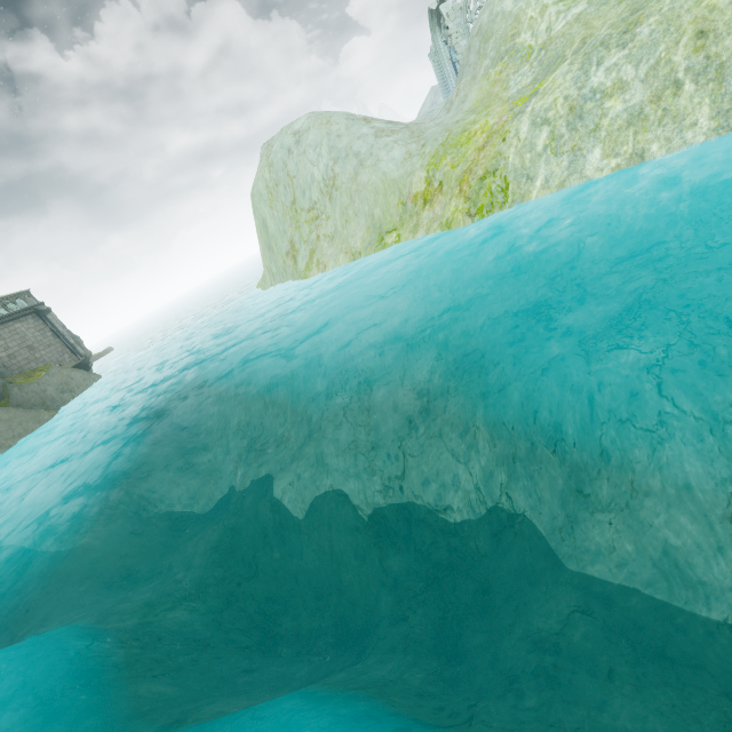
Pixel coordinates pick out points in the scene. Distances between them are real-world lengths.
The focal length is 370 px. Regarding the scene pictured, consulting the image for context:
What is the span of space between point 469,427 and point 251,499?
10.9 meters

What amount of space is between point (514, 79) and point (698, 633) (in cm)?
1826

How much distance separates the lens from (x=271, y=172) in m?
24.1

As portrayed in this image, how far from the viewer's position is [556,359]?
28.7 feet

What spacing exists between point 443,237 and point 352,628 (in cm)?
1486

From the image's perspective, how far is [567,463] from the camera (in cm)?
863

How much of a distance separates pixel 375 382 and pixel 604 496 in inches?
357

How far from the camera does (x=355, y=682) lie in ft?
25.0

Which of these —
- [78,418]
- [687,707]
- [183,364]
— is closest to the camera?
[687,707]

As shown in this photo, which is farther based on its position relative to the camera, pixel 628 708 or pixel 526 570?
pixel 526 570

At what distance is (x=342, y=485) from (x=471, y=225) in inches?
427

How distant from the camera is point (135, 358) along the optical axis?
56.2 meters

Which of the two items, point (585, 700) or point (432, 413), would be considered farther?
point (432, 413)

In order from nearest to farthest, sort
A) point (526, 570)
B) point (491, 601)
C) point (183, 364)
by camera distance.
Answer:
point (526, 570), point (491, 601), point (183, 364)

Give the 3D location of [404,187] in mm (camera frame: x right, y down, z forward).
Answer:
(1780, -8314, 17000)

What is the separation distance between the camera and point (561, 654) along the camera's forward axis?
7.22 meters

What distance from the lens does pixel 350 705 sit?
18.9 feet

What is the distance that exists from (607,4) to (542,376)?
13.6m

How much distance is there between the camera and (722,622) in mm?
6234

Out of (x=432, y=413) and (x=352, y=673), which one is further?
(x=432, y=413)

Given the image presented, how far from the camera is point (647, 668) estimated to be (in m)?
6.38

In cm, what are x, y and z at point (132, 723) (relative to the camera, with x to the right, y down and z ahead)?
(-511, 781, 800)

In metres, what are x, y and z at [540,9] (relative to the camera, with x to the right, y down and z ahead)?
(6.98, -14.25, 14.64)
